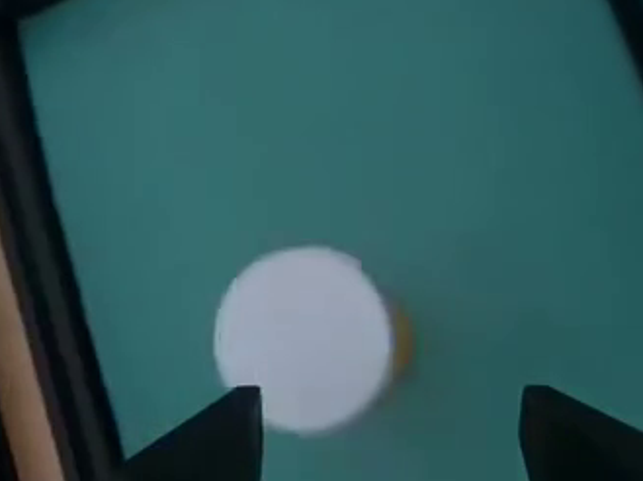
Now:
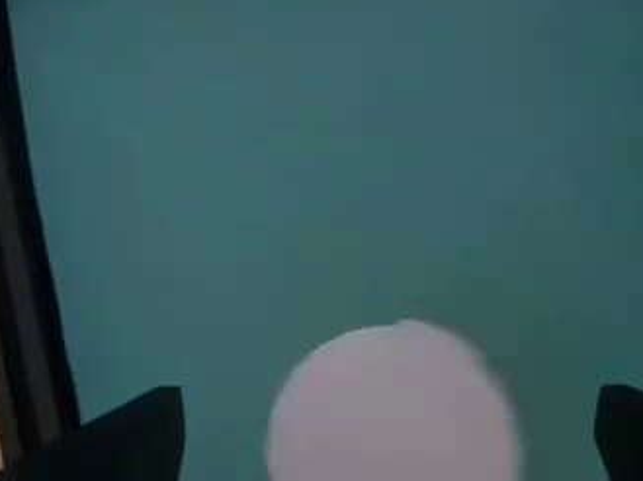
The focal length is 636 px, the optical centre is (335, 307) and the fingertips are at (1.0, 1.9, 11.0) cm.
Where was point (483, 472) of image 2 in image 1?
[364, 344]
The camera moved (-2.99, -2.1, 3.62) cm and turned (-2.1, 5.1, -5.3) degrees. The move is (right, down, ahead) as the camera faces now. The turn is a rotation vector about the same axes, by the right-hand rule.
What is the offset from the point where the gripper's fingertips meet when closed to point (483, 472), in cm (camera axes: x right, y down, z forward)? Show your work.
Match in image 1: (364, 344)
Lens distortion: small
Corrected for the turn = (364, 344) rotated by (2.1, -5.1, 5.3) degrees = (305, 321)
Disparity in x = 305 - 483 = -178 px
Pixels from centre = 305 - 335 = -30 px
Depth = (focal length * move right - pixels from centre * move ahead) / disparity = (636 * (-2.99) - (-30) * 3.62) / (-178) = (-1901.64 - (-108.6)) / (-178) = -1793.04 / (-178) = 10.1 cm
Right of the camera = (x - centre x) * depth / focal length = (483 - 335) * 10.1 / 636 = 2.4 cm
Down from the camera = (y - centre y) * depth / focal length = (472 - 307) * 10.1 / 636 = 2.6 cm
From the fingertips = (right, down, depth) - fingertips = (2.4, 2.6, 10.1) - (1.0, 1.9, 11.0) = (1.4, 0.7, -0.9) cm
Between the fingers? yes
